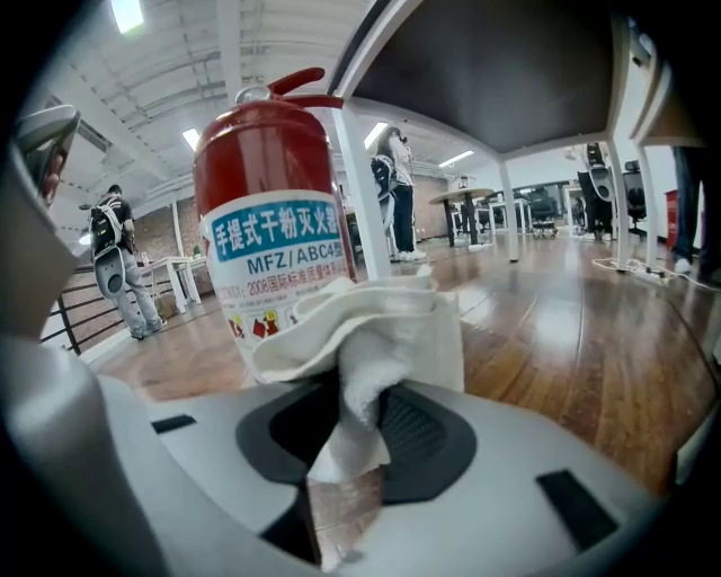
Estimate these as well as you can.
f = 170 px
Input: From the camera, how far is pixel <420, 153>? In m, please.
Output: approx. 3.798 m
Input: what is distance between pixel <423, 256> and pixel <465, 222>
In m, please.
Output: approx. 2.826 m
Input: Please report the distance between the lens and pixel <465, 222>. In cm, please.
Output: approx. 349.0 cm
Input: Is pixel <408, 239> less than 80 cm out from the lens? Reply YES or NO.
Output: NO
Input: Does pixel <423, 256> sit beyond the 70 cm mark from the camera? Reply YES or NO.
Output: YES
